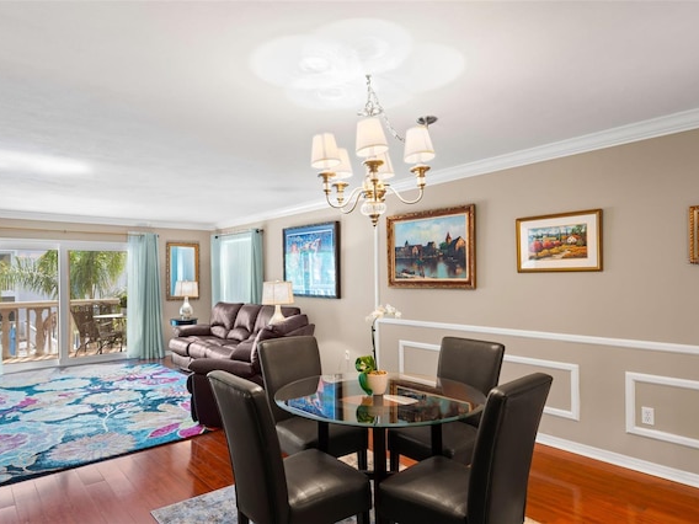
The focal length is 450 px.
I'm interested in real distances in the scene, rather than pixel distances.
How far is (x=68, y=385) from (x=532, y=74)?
6.09 metres

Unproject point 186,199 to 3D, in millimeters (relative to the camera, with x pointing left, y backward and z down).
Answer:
(2079, -5697, -791)

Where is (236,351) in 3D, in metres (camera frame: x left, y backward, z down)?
(1.19, -4.75, 0.94)

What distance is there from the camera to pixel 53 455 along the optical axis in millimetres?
3434

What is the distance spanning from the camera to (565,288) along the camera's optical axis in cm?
358

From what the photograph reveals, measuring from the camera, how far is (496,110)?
2790 millimetres

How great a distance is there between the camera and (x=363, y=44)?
76.4 inches

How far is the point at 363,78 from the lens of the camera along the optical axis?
226 centimetres

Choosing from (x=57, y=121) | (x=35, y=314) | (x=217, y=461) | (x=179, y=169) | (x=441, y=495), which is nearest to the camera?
(x=441, y=495)

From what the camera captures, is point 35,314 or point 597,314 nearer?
point 597,314

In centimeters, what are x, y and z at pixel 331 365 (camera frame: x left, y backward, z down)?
(23, -574, 132)

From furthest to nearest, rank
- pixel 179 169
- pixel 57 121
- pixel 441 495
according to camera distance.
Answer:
pixel 179 169
pixel 57 121
pixel 441 495

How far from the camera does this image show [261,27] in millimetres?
1793

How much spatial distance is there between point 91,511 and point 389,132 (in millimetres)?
3027

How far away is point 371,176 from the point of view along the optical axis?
2364mm

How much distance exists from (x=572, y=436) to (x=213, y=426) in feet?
9.80

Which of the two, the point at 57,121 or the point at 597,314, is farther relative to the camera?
the point at 597,314

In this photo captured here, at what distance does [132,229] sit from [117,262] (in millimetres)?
608

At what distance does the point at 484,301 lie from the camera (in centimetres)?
411

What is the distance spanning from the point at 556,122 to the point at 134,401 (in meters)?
4.83

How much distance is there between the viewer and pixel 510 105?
2716 millimetres

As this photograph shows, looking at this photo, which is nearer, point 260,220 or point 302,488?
point 302,488

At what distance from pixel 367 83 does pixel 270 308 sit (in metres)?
4.56
